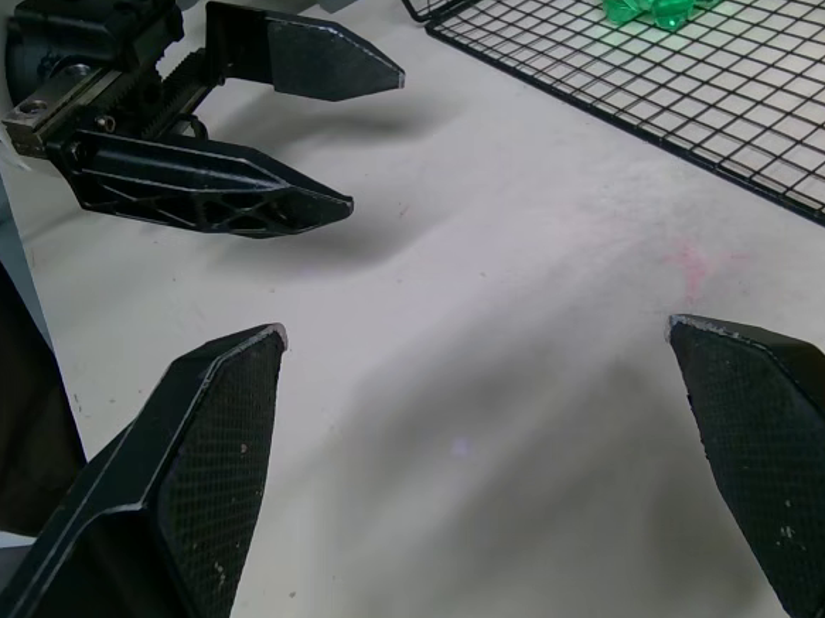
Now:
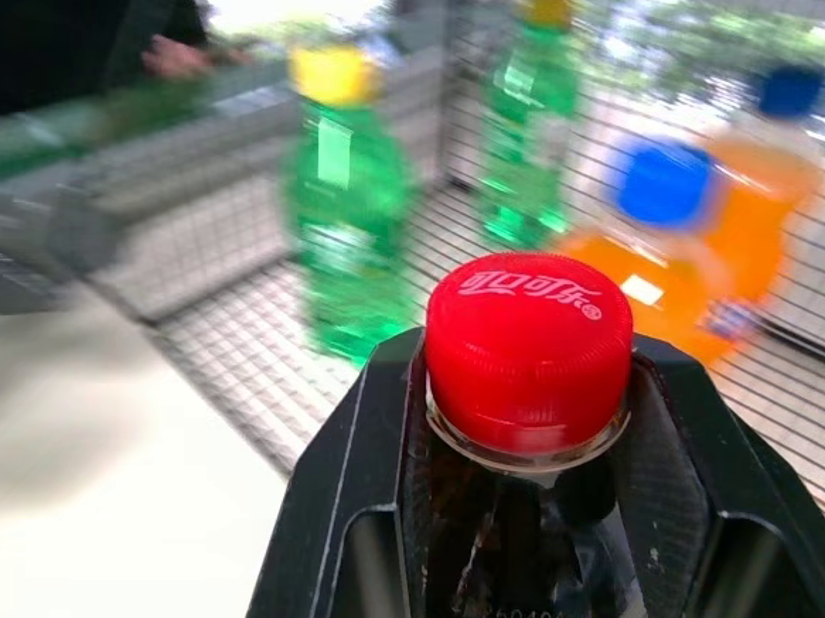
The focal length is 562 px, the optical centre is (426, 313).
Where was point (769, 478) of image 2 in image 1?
on the gripper
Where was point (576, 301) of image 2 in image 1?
moved
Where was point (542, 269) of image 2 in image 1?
moved
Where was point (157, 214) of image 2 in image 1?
out of view
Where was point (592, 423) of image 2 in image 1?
on the gripper
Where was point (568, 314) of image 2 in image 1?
moved
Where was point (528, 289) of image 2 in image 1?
out of view
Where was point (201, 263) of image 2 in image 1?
out of view
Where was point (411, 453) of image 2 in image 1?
on the gripper
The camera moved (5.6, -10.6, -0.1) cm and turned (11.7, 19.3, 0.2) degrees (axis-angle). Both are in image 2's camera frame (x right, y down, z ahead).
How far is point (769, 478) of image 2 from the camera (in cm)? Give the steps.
Same point in image 1: it moves with the camera, so can't triangulate
Estimated depth ≈ 6.1 cm
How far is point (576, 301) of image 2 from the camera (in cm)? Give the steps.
Same point in image 1: it moved, so can't triangulate
Estimated depth ≈ 7.7 cm
